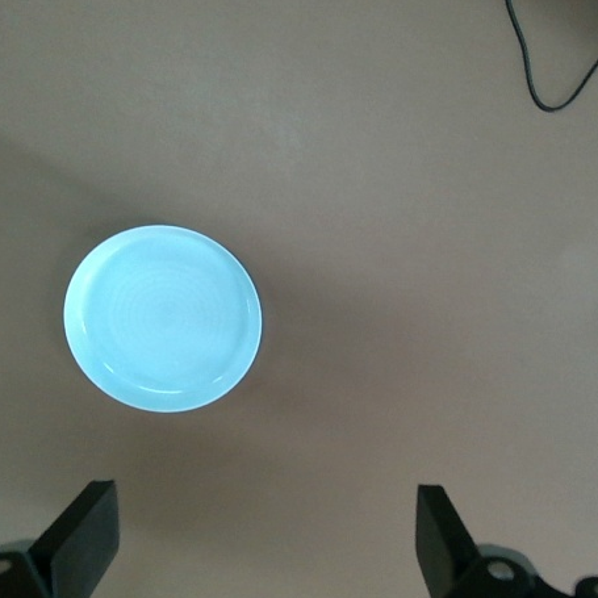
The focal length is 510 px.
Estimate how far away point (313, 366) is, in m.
0.532
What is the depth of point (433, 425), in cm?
56.3
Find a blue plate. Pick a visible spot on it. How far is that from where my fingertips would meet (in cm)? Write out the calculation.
Where the fingertips would meet: pixel (272, 497), depth ≈ 16.4 cm
Blue plate: pixel (161, 310), depth ≈ 50.0 cm
Ahead = object depth − fingertip depth = 50.0 − 16.4 = 33.6 cm
Right of the fingertips ≈ -13.1 cm
Down from the fingertips ≈ -6.1 cm
Total distance = √(ahead² + right² + down²) = √(33.6² + (-13.1)² + (-6.1)²) = 36.6 cm
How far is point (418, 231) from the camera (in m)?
0.506
